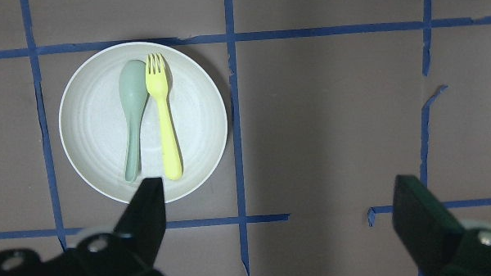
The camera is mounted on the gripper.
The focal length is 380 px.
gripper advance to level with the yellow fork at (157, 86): 28.7 centimeters
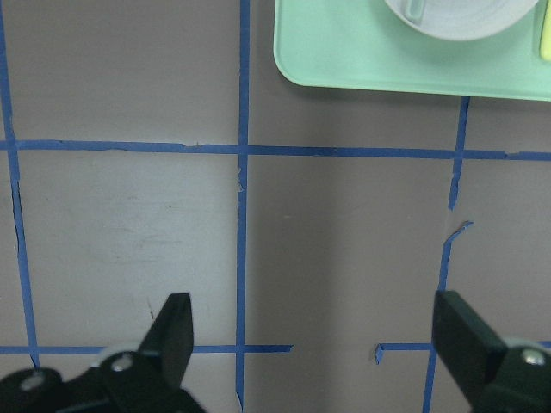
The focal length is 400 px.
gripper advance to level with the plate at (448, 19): 29.0 centimeters
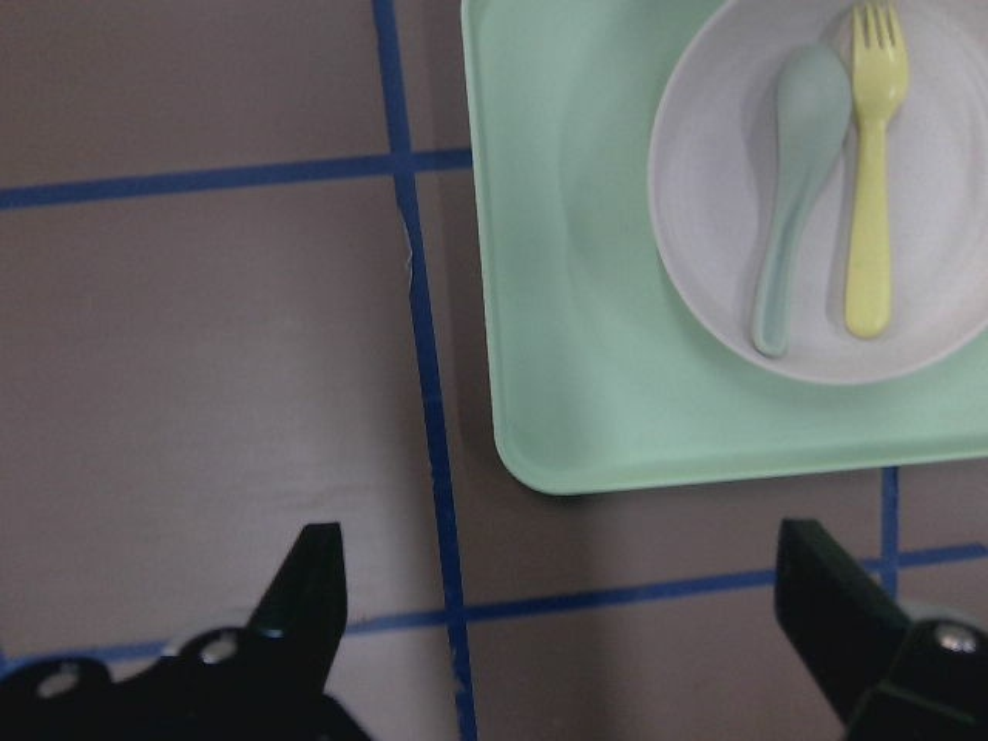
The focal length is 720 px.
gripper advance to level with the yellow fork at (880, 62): 20.3 centimeters
